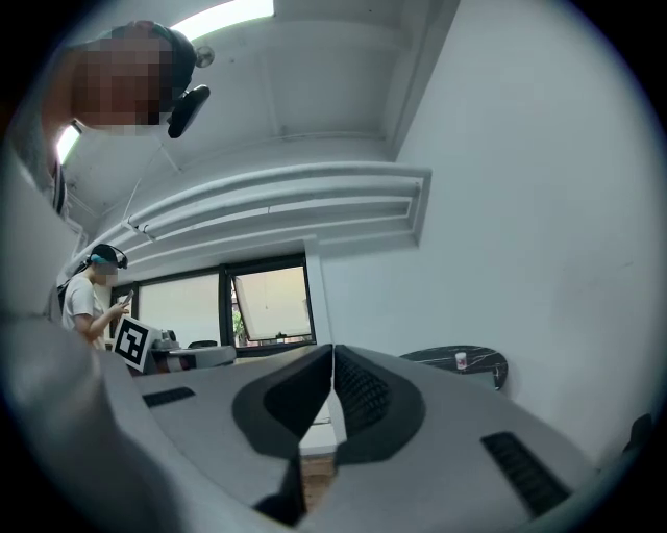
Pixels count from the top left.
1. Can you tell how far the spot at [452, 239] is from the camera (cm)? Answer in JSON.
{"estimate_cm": 96}
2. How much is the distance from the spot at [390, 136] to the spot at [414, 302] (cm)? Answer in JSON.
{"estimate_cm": 199}
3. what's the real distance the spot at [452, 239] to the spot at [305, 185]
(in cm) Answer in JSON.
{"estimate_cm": 114}
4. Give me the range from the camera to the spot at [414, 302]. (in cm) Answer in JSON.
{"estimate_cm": 123}
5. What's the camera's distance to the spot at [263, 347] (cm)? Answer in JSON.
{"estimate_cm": 128}
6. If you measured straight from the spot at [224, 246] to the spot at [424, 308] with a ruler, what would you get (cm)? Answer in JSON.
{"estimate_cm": 187}
